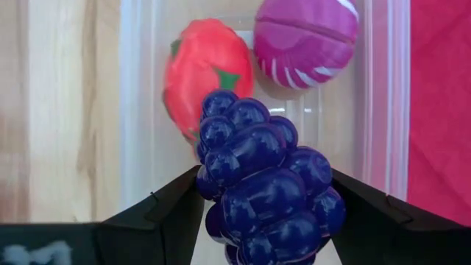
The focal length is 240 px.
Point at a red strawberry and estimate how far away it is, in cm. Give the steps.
Pixel: (207, 73)
Endpoints: (165, 104), (243, 41)
Size in pixels = √((243 - 165)² + (104 - 41)²) = 100 px
True size ≈ 4.9 cm
Distance from the camera = focal length · true size / size in pixels = 240 · 4.9 / 100 = 11.8 cm
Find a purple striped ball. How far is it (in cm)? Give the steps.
Pixel: (305, 37)
Endpoints: (254, 44), (354, 44)
Size in pixels = 354 - 254 = 100 px
True size ≈ 4.9 cm
Distance from the camera = focal length · true size / size in pixels = 240 · 4.9 / 100 = 11.8 cm
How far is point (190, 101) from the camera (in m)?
0.11
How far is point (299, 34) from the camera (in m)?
0.11
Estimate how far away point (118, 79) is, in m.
0.16
